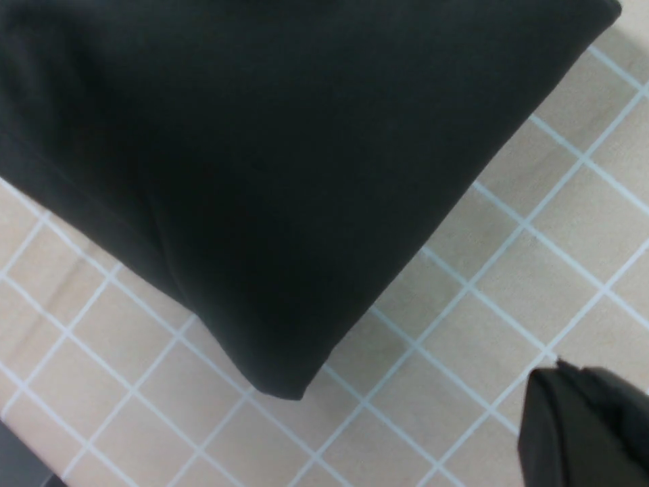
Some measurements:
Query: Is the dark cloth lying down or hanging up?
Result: Lying down
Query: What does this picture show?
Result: It shows a dark cloth lying on a tan surface with a pale diagonal grid, seen from close above.
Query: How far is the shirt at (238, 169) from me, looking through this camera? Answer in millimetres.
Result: 296 mm
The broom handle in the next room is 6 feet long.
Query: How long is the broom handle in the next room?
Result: 6 feet
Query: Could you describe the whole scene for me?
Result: A piece of black fabric lies across a tan surface marked with a grid of pale lines. Dark shapes, which may be parts of a gripper, poke in at the lower right and lower left edges. Nothing else stands out on the surface.
